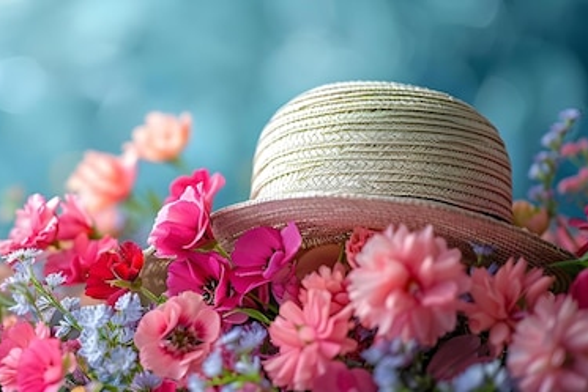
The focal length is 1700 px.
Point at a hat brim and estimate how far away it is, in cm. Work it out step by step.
Pixel: (385, 214)
Edges: (212, 214), (571, 255)
Span in pixels = √((571 − 212)² + (255 − 214)²) = 361 px
Actual span ≈ 30.1 cm
Depth = focal length × actual span ÷ span in pixels = 1700 × 30.1 ÷ 361 = 141.7 cm
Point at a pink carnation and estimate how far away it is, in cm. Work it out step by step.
Pixel: (409, 285)
Edges: (357, 262), (457, 307)
Span in pixels = √((457 − 357)² + (307 − 262)²) = 110 px
Actual span ≈ 8.2 cm
Depth = focal length × actual span ÷ span in pixels = 1700 × 8.2 ÷ 110 = 126.7 cm
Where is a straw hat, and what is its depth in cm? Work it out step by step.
Pixel: (385, 173)
Edges: (256, 155), (571, 255)
Span in pixels = √((571 − 256)² + (255 − 155)²) = 330 px
Actual span ≈ 28.6 cm
Depth = focal length × actual span ÷ span in pixels = 1700 × 28.6 ÷ 330 = 147.3 cm
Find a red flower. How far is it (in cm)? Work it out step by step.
Pixel: (114, 271)
Edges: (90, 296), (139, 247)
Span in pixels = √((139 − 90)² + (296 − 247)²) = 69 px
Actual span ≈ 6.0 cm
Depth = focal length × actual span ÷ span in pixels = 1700 × 6.0 ÷ 69 = 147.8 cm
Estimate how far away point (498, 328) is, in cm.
129.3
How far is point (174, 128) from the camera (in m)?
1.919
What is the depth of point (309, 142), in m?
1.500
